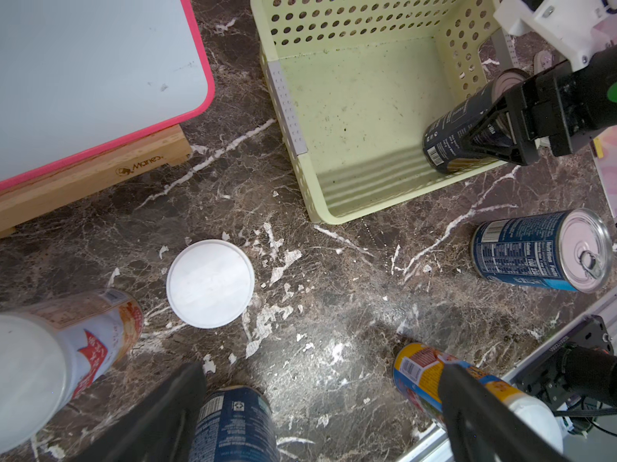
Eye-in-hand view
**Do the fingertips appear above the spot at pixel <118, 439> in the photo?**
Yes.

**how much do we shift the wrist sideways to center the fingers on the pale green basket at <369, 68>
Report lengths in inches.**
Right by 2.5 inches.

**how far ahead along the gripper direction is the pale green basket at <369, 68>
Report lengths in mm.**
About 338 millimeters.

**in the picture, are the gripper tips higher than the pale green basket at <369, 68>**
No.

